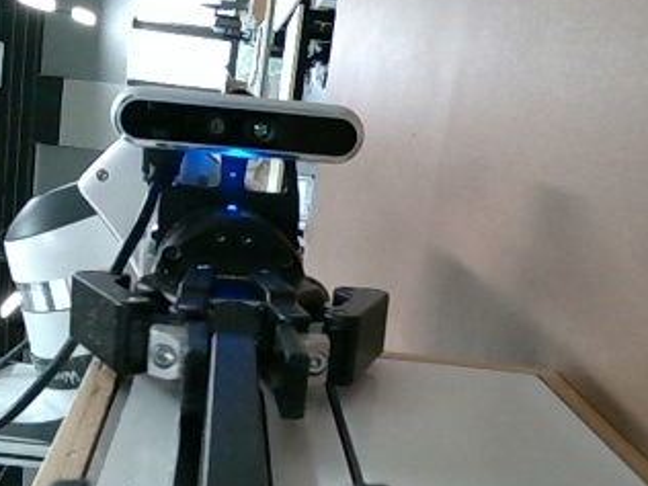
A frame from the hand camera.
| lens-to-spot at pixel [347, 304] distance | 31.9 centimetres. |
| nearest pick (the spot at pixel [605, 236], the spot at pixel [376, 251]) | The spot at pixel [605, 236]. |
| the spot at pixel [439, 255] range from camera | 59.0 centimetres. |
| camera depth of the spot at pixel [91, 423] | 24.5 centimetres. |
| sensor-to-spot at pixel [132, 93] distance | 34.0 centimetres. |
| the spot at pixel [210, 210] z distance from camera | 35.8 centimetres. |
